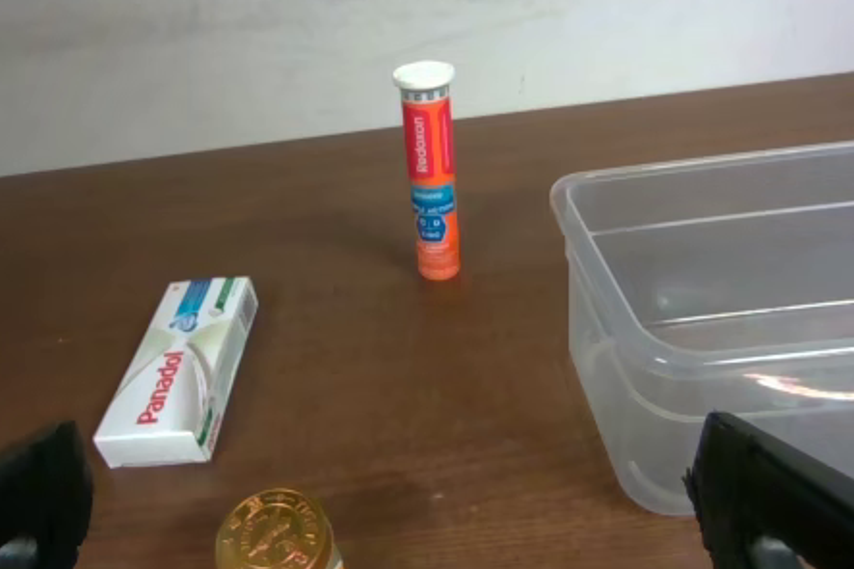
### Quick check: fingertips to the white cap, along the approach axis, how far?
about 27.3 cm

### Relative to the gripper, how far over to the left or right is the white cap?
right: 1.6 cm

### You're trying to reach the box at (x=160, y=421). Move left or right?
left

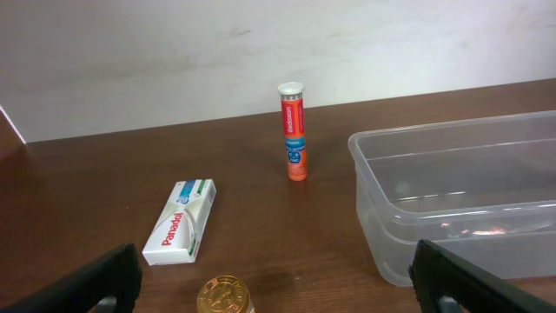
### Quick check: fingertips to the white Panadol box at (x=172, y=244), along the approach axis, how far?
about 15.3 cm

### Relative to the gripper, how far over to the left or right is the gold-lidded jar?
left: 4.0 cm

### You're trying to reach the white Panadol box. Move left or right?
left

